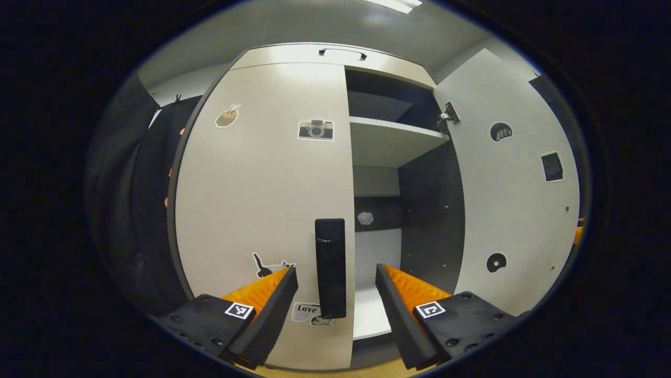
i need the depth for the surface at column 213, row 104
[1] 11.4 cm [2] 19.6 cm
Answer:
[2] 19.6 cm
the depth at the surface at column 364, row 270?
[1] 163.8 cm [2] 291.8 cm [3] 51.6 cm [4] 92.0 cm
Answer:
[3] 51.6 cm
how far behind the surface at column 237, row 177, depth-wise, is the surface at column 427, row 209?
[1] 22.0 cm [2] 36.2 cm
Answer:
[1] 22.0 cm
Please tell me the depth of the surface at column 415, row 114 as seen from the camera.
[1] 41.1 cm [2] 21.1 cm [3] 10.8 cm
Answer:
[1] 41.1 cm
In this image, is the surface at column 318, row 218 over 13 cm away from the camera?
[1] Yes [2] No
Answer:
[1] Yes
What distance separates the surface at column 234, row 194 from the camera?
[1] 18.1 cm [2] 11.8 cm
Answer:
[1] 18.1 cm
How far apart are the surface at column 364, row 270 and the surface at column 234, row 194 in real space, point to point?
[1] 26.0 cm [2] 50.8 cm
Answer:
[2] 50.8 cm
